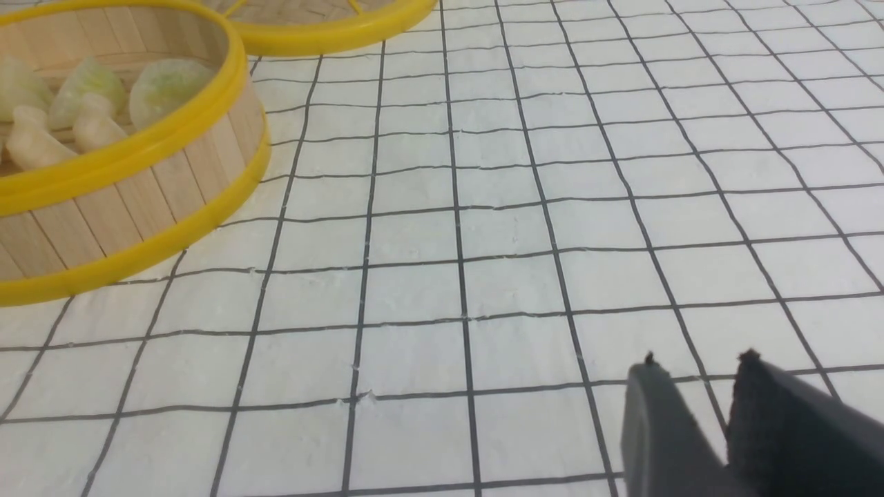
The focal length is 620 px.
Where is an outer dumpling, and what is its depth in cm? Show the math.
Position in the image: (173, 78)
Edges: (129, 111), (197, 62)
Apparent span = √((197 − 129)² + (111 − 62)²) = 84 px
True span ≈ 5.0 cm
Depth = focal length × true span / apparent span = 620 × 5.0 / 84 = 36.9 cm
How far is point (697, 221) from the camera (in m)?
0.33
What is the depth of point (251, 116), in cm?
35.9
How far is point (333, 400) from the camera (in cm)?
25.8
